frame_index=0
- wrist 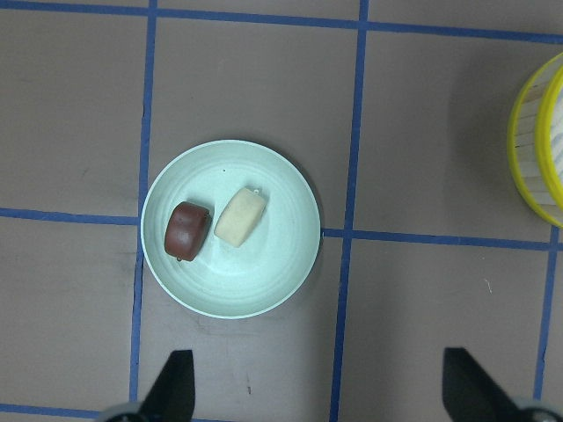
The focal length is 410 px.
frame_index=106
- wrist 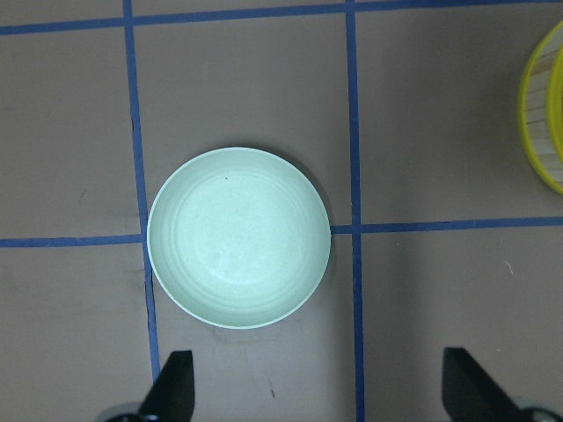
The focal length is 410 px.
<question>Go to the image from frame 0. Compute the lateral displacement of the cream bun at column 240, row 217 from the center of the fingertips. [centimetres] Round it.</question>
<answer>6 cm to the left.</answer>
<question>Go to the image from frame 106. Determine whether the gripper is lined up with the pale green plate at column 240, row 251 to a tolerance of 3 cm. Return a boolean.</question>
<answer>False</answer>
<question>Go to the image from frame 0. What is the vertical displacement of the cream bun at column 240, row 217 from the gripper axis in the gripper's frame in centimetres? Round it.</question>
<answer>2 cm up.</answer>
